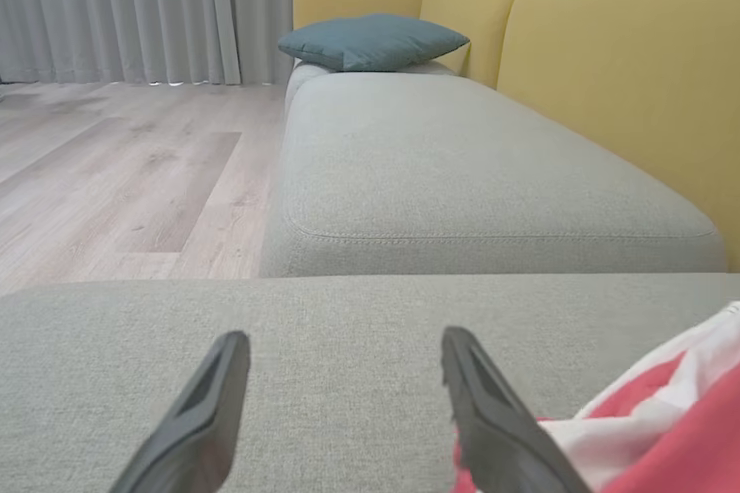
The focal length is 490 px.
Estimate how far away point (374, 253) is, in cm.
53.2
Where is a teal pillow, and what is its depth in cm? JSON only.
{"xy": [379, 42], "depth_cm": 148.1}
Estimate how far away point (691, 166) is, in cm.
67.7
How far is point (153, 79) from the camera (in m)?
3.369
